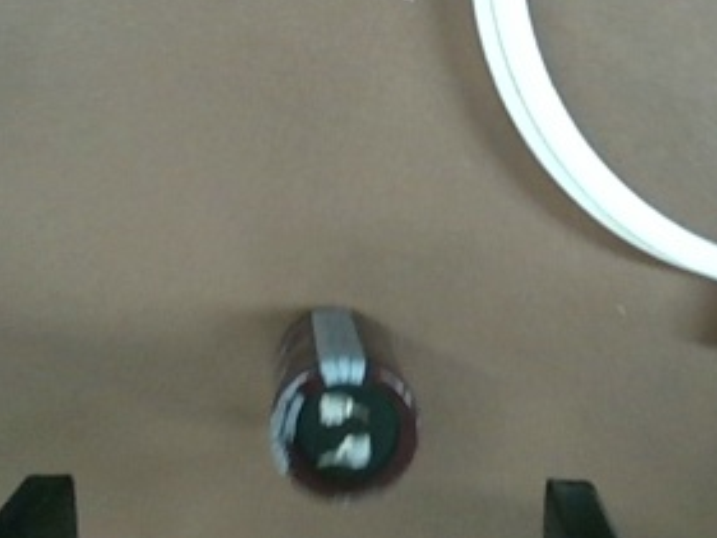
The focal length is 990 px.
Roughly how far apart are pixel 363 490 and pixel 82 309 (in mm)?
84

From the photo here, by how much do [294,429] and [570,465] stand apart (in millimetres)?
90

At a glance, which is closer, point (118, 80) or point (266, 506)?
point (118, 80)

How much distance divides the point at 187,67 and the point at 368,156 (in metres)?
0.048

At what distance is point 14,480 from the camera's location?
0.246 metres

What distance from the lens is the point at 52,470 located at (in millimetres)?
247

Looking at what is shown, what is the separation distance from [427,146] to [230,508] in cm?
10.2

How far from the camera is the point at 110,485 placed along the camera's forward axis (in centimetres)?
24.8

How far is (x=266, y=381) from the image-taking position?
0.810ft

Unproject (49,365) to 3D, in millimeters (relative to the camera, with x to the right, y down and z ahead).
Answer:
(-74, 23, 242)

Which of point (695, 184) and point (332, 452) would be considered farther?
point (695, 184)

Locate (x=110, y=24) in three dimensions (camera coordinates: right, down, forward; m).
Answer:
(-0.058, -0.057, 0.227)

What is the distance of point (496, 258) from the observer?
0.806ft

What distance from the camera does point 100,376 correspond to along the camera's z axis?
24.3 centimetres

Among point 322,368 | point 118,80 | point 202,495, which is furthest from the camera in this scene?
point 202,495

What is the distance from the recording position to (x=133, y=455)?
0.248 m

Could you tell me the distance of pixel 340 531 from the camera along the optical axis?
256mm

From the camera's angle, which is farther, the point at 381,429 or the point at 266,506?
the point at 266,506

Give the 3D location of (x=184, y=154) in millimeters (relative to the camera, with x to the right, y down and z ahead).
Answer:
(-41, -28, 235)

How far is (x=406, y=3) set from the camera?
232 mm

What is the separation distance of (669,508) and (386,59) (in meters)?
0.137

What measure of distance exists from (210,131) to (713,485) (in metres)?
0.158

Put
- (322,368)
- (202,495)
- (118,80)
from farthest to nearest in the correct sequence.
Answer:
(202,495), (118,80), (322,368)
